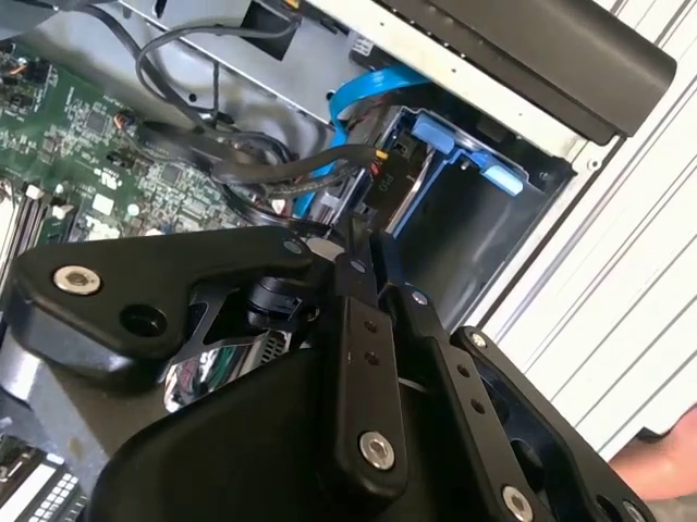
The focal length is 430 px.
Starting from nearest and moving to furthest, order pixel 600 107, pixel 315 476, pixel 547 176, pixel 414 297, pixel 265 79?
pixel 315 476
pixel 414 297
pixel 600 107
pixel 547 176
pixel 265 79

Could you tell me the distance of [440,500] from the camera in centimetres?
7.0

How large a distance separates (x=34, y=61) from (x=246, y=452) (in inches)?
13.16

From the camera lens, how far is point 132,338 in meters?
0.07

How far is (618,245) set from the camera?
329 millimetres

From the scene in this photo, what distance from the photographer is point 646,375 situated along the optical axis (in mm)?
370

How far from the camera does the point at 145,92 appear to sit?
30.4cm

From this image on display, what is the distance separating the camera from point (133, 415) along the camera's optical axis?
0.217 feet

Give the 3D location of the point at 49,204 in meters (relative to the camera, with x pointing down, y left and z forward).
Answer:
(-0.038, 0.211, 0.303)

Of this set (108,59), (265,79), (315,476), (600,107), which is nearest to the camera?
(315,476)

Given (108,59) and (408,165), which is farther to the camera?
(108,59)

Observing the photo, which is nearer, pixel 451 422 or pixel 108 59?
pixel 451 422

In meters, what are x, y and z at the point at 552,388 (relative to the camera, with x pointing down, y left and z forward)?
(0.114, -0.181, 0.376)

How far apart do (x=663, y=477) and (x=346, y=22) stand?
1.969 feet

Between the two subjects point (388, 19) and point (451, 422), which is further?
point (388, 19)

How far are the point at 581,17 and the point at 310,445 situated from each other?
0.16 m

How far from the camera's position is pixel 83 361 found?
0.215 ft

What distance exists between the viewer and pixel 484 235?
21.7cm

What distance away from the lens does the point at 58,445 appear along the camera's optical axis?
66mm

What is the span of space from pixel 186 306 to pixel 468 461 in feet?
0.18

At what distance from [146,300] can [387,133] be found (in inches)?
5.01

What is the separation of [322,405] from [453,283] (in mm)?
155

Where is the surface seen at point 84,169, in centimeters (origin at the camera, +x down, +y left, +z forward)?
(-6.6, 19.1, 31.1)
